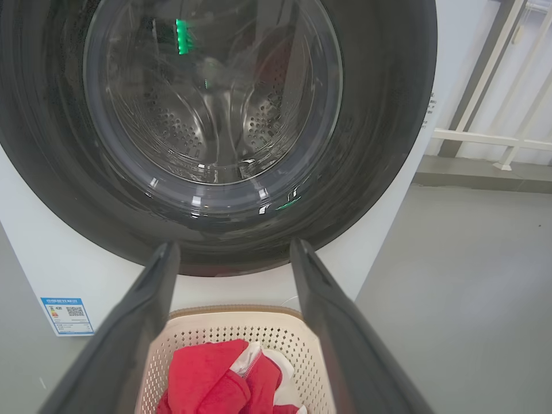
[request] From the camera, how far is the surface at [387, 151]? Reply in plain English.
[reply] Looking through the camera, the surface at [387, 151] is about 38.7 cm away.
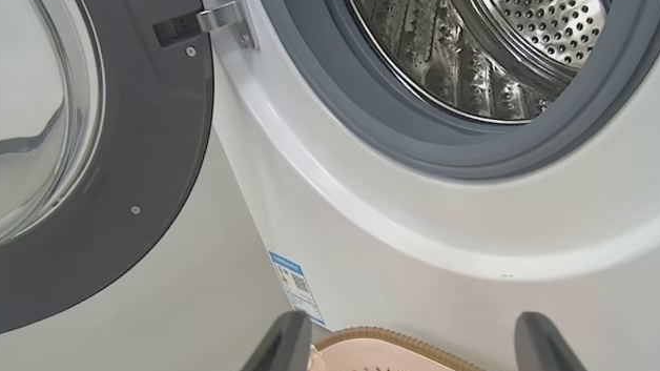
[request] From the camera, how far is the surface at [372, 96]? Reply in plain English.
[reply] Looking through the camera, the surface at [372, 96] is about 48.5 cm away.
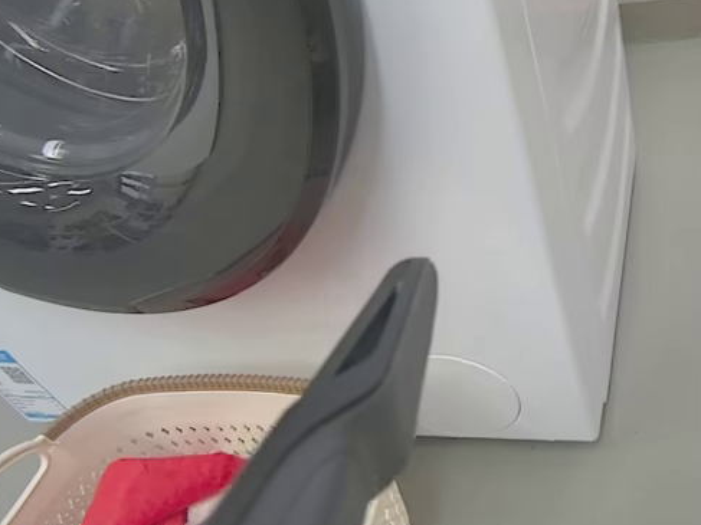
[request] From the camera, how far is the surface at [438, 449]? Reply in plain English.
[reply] Looking through the camera, the surface at [438, 449] is about 65.4 cm away.
